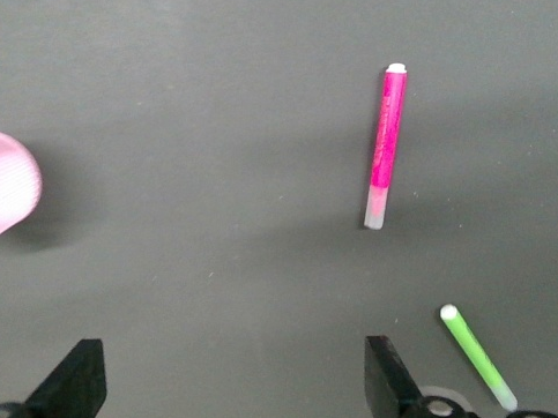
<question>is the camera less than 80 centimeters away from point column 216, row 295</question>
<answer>Yes.</answer>
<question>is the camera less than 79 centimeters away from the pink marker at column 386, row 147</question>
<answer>Yes.</answer>
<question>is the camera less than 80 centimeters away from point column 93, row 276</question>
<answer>Yes.</answer>
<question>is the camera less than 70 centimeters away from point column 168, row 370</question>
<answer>Yes.</answer>
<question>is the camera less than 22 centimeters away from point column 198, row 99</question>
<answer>No.</answer>
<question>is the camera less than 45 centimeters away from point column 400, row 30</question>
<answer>Yes.</answer>
